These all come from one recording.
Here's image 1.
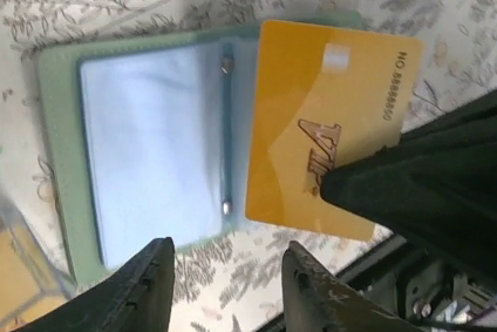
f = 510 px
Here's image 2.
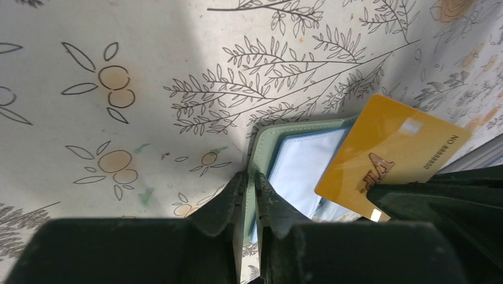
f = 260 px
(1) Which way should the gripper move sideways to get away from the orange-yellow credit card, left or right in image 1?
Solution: left
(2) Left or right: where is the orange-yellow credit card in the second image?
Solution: right
